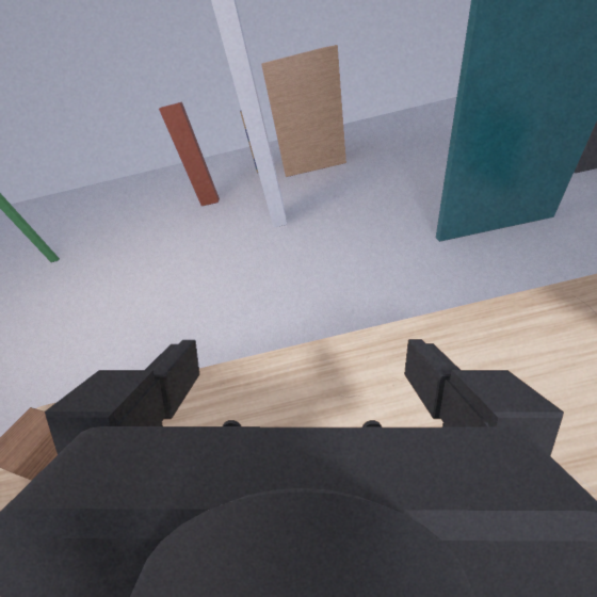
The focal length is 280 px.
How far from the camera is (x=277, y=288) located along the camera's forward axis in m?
1.442

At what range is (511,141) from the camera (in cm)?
117.5

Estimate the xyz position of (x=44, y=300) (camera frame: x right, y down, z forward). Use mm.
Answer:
(-1651, 10, 1818)

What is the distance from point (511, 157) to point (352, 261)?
811mm

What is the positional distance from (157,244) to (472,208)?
2061 mm

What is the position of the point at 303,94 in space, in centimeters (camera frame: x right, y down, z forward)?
(3.9, -166.6, 228.5)

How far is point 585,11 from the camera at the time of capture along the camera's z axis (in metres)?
0.930

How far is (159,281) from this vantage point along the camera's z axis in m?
1.712

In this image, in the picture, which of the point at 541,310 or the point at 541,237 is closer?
the point at 541,310

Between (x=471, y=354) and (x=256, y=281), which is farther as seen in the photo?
(x=256, y=281)

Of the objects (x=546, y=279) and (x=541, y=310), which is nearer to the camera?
(x=541, y=310)

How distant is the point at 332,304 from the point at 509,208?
100.6 centimetres

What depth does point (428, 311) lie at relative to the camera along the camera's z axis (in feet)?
3.739

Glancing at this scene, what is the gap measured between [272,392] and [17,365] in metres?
1.824

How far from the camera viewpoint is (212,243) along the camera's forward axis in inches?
77.02

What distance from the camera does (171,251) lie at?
199.4cm

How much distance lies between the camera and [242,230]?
201.6 cm

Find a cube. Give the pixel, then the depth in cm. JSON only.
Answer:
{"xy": [27, 445], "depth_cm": 17.4}
